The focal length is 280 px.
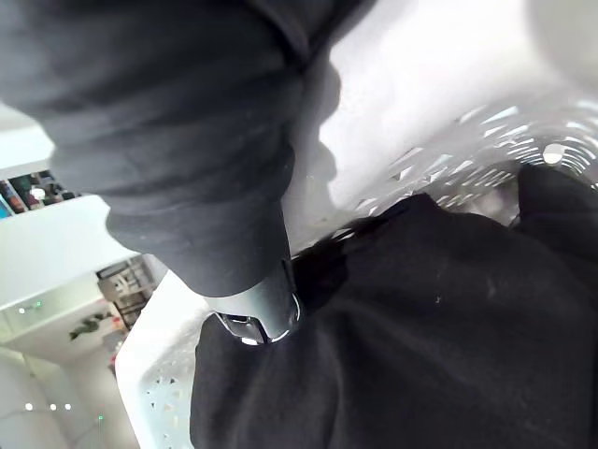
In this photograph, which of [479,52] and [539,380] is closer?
[479,52]

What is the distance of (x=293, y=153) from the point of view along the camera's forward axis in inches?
2.71

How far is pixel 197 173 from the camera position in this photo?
0.177 feet

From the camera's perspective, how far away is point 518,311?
0.10 metres

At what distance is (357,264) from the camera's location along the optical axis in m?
0.12

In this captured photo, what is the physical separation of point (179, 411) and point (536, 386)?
195mm

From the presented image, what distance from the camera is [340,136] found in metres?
0.07

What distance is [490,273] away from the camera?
4.00 inches

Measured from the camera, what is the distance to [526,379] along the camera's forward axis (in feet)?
0.27

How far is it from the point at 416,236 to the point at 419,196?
0.02 metres

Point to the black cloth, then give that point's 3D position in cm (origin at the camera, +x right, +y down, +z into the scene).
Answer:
[420,327], at (4.4, 3.1, 9.6)

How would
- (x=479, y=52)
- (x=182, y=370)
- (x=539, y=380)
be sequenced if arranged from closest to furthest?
1. (x=479, y=52)
2. (x=539, y=380)
3. (x=182, y=370)

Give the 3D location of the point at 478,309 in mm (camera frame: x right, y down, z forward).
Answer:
(65, 25, 97)

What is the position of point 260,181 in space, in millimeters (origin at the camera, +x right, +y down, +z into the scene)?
(-7, -12, 63)

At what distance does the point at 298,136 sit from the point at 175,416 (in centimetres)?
20.3

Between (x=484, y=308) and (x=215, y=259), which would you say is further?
(x=484, y=308)

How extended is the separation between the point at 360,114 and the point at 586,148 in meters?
0.13

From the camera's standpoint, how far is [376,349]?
0.319 ft
